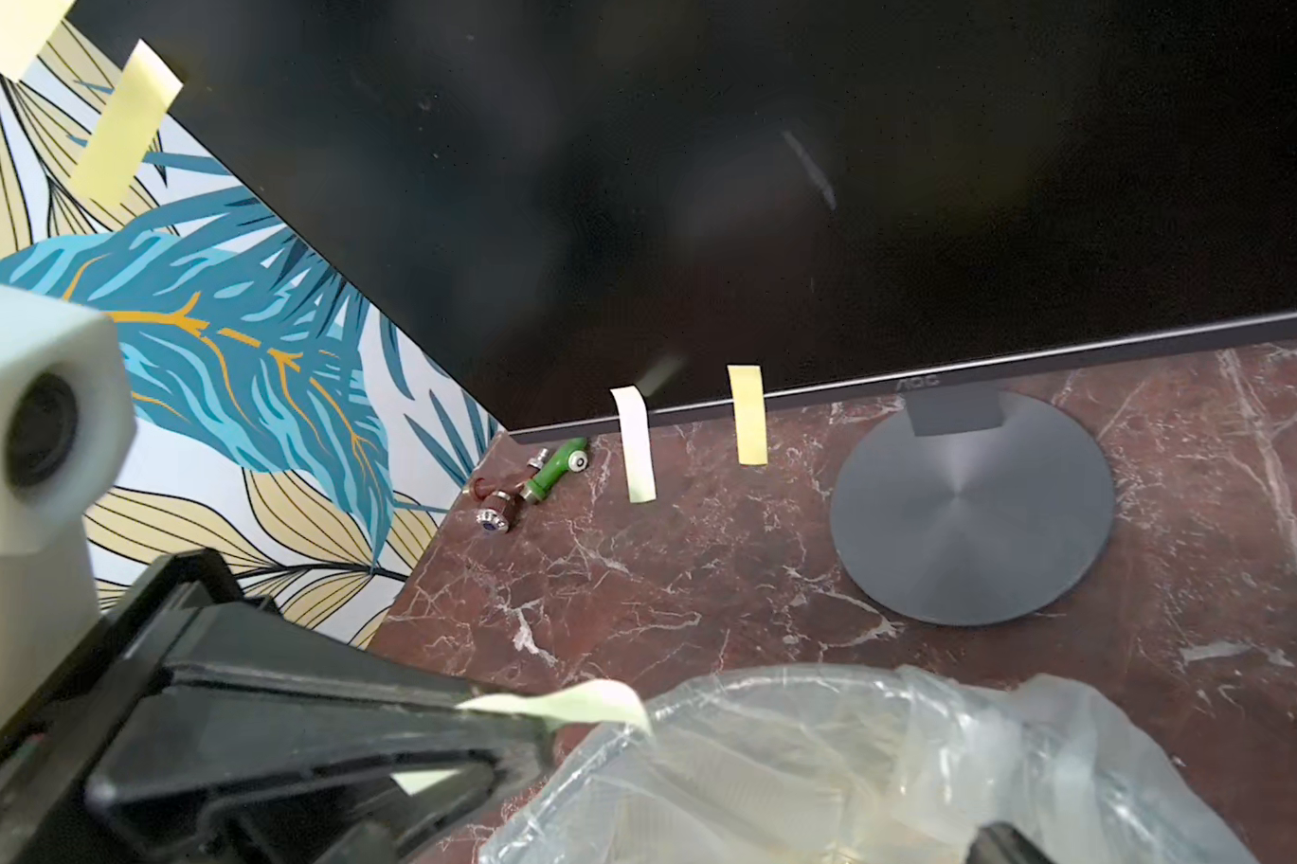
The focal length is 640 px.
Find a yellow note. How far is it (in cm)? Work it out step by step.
Position in the image: (147, 88)
Edge pixels: (92, 198), (160, 61)
Size in the image = sqrt((160 - 92)^2 + (198 - 61)^2) = 153 px
Real size: about 6.8 cm
Depth = focal length * real size / size in the image = 640 * 6.8 / 153 = 28.4 cm
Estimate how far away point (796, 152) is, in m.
0.262
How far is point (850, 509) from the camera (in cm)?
52.7
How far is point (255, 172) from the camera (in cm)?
33.5
